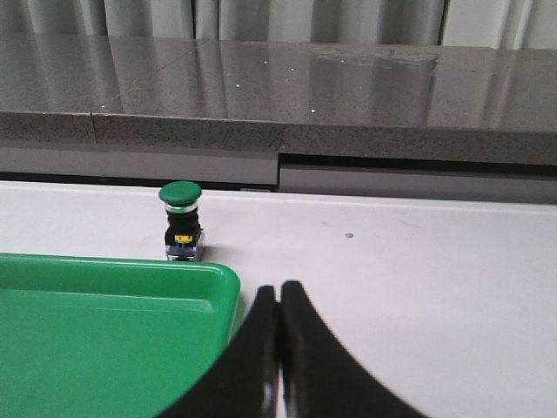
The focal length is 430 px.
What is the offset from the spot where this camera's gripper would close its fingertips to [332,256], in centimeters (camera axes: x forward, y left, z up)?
(32.0, -5.4, -2.7)

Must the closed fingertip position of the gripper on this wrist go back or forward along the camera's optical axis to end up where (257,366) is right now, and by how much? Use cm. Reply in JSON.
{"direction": "back", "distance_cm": 4.2}

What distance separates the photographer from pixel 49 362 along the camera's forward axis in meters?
0.31

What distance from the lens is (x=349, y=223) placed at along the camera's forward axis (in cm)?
49.2

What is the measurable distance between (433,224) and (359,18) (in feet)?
2.07

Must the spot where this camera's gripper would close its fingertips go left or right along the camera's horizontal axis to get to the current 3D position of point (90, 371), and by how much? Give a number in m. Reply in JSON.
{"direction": "left", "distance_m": 0.134}

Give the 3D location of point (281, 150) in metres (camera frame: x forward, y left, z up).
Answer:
(0.518, -0.007, 0.059)

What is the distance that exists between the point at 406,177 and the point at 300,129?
150 millimetres

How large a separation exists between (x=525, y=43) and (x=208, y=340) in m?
0.97

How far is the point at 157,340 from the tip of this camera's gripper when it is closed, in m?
0.25

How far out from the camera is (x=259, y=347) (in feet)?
0.27

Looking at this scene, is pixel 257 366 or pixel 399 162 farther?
pixel 399 162

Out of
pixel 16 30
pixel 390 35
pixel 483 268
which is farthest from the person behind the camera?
pixel 16 30

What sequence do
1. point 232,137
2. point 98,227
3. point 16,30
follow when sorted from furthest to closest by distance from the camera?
point 16,30 > point 232,137 > point 98,227

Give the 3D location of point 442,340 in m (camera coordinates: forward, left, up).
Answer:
(0.341, -0.132, -0.112)

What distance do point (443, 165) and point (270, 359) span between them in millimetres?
511

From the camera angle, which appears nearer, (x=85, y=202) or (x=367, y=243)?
(x=367, y=243)

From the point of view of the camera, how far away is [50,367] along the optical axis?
0.31 metres

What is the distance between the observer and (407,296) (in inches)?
15.19

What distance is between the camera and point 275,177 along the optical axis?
1.834 ft

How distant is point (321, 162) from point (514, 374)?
0.31 m

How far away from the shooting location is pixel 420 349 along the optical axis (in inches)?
13.09

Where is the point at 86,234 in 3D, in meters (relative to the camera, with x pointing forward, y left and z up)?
(0.465, 0.204, -0.039)

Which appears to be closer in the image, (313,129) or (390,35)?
(313,129)

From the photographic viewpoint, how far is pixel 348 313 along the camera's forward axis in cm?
36.5

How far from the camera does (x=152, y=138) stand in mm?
522

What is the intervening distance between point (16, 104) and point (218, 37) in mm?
571
